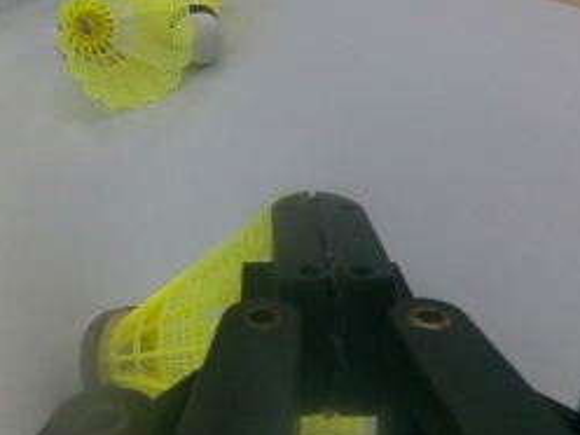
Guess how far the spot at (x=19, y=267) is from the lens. about 177mm
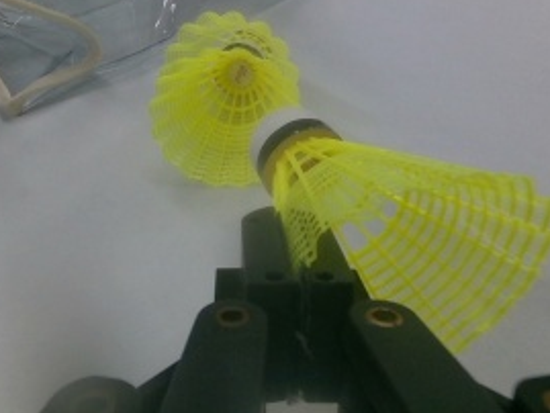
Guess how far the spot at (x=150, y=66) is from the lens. about 285mm
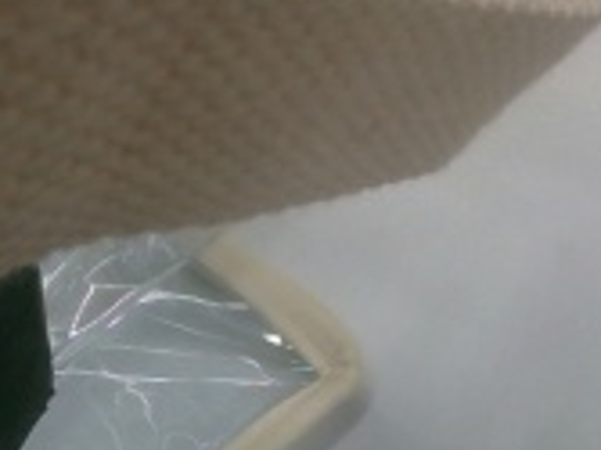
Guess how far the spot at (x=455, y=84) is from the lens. about 69mm
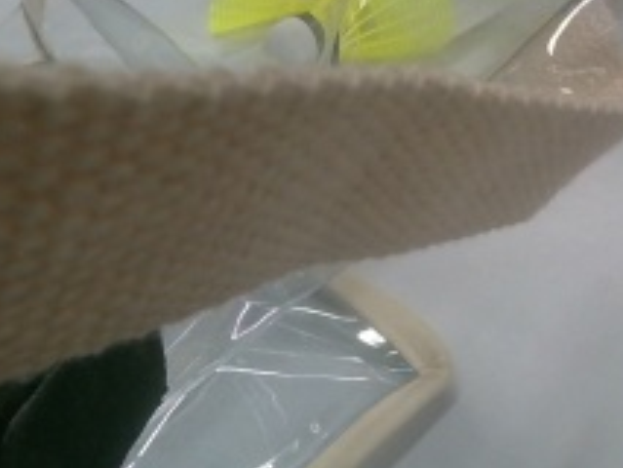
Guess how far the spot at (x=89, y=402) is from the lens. about 74mm
